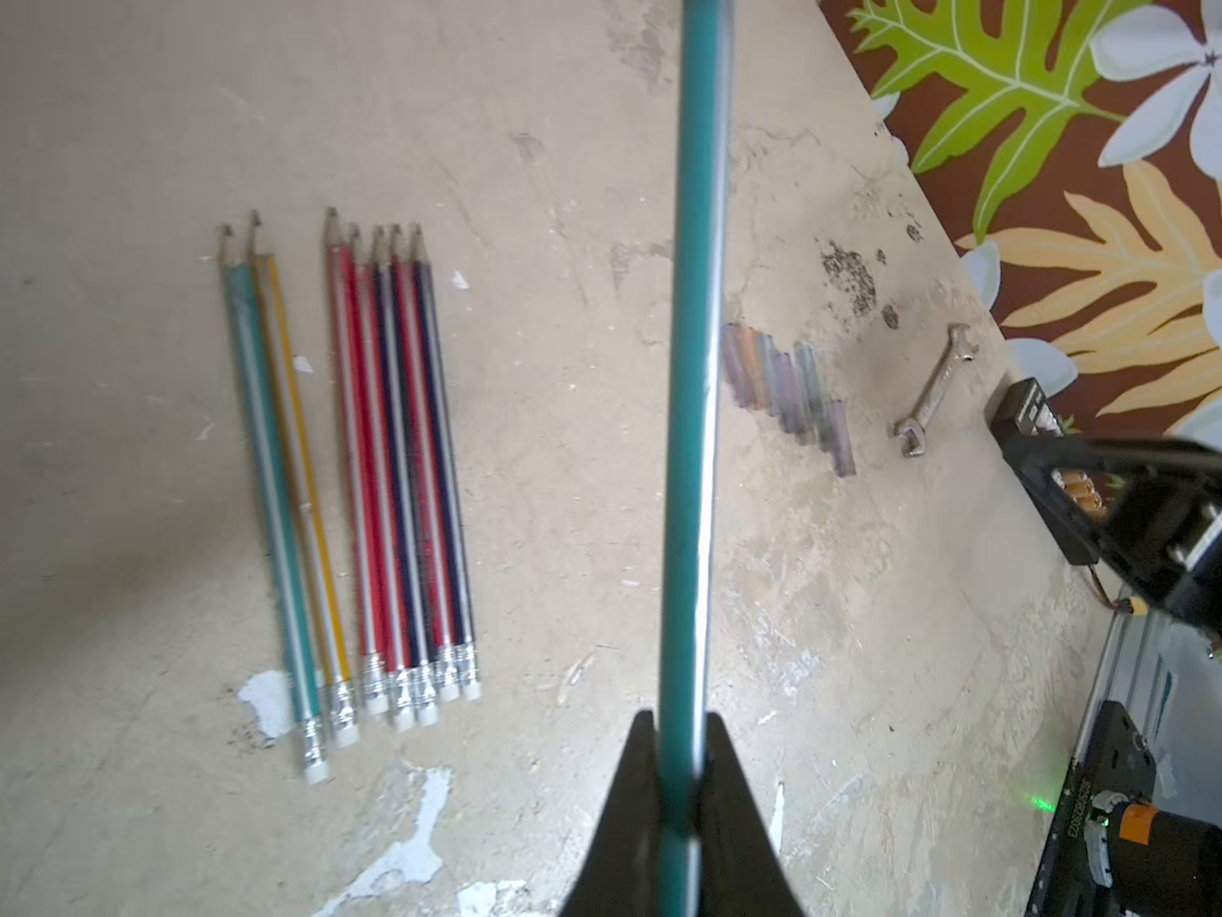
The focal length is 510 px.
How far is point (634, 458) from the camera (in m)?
0.258
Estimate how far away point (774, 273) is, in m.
0.340
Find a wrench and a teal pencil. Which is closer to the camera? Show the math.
Wrench: pixel (961, 351), depth ≈ 42.6 cm
Teal pencil: pixel (238, 278), depth ≈ 19.0 cm
Depths: 19.0 < 42.6
Closer: teal pencil
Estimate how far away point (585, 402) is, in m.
0.251
